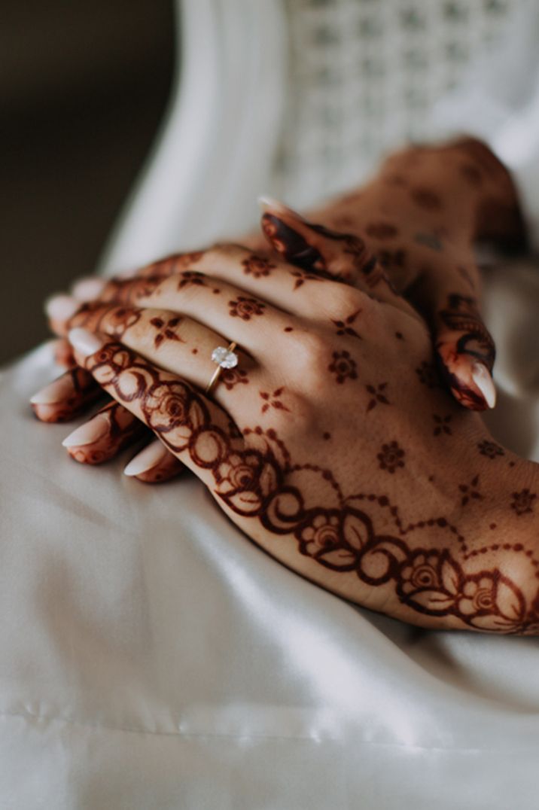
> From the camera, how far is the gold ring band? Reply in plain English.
From the lens, the gold ring band is about 38.7 centimetres away.
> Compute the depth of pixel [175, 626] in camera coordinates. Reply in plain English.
In this image, the depth of pixel [175, 626] is roughly 36.2 centimetres.
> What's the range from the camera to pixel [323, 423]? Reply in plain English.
Pixel [323, 423] appears at a camera distance of 38.2 centimetres.
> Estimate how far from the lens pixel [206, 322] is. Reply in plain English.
From where the picture was taken, pixel [206, 322] is about 40.2 centimetres away.
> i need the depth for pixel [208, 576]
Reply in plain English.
The camera depth at pixel [208, 576] is 37.4 centimetres.
